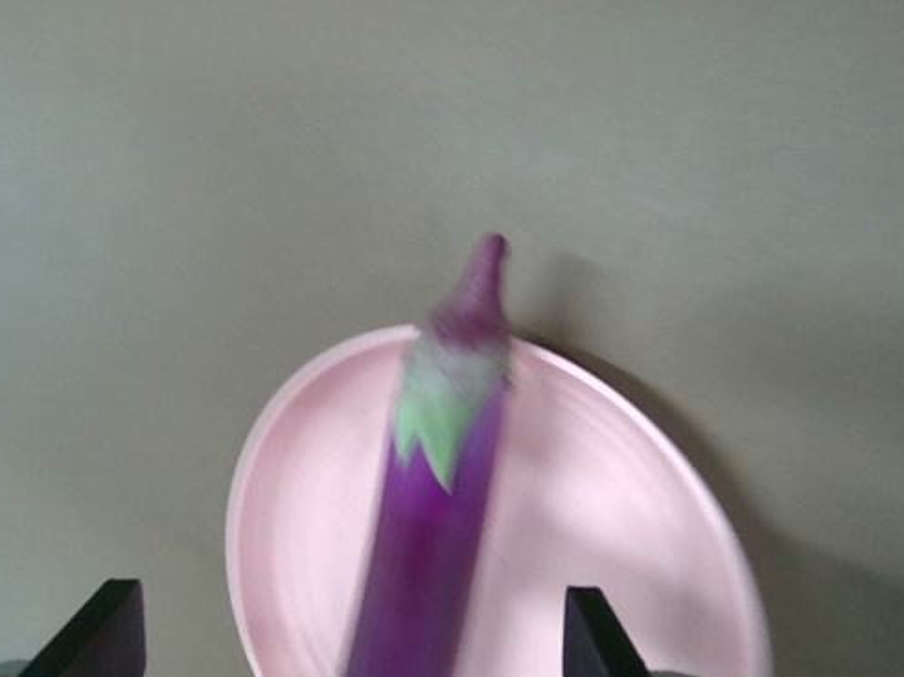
[INFO] left or right from the gripper to the long glossy purple eggplant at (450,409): Right.
[INFO] the pink plate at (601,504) side-to-side offset from the fingertips: Right by 7.6 cm.
[INFO] vertical fingertip jog to the long glossy purple eggplant in wrist frame: Up by 4.4 cm.
[INFO] the pink plate height off gripper centerline, wrist view: Up by 0.8 cm.
